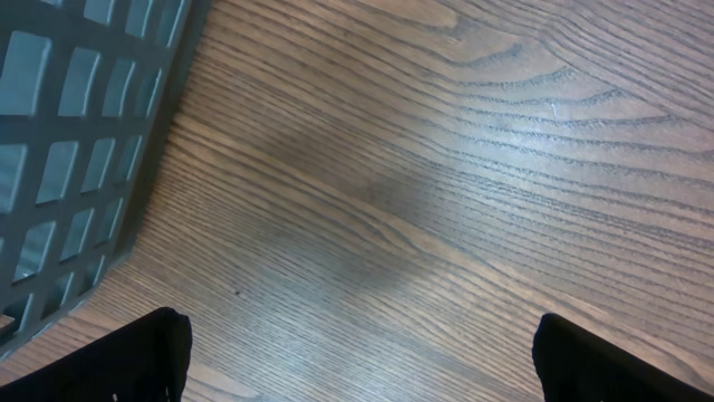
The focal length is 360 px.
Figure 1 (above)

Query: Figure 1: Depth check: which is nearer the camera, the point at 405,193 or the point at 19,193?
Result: the point at 19,193
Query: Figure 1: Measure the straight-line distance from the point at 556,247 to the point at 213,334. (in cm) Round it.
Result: 24 centimeters
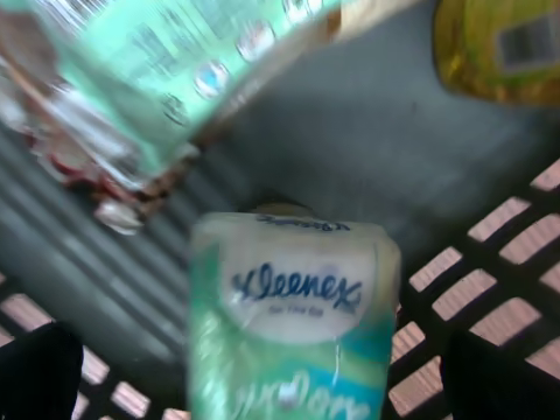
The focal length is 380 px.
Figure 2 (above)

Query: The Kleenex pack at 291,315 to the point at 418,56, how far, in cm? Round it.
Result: 15 centimeters
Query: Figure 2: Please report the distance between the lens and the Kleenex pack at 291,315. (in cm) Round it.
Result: 9 centimeters
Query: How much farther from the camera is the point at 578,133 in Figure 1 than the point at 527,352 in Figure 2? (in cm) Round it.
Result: 8 centimeters
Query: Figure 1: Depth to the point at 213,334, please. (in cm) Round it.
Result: 26 centimeters
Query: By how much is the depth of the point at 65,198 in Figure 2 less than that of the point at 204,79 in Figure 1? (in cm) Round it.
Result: 4 centimeters
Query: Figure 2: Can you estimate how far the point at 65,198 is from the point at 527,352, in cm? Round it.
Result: 21 centimeters
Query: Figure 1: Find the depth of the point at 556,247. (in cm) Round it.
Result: 22 centimeters
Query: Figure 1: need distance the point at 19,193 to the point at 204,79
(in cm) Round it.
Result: 13 centimeters
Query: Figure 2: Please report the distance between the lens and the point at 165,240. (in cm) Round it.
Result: 20 centimeters
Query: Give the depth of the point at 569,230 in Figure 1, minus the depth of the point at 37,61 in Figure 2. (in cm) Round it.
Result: 9 centimeters
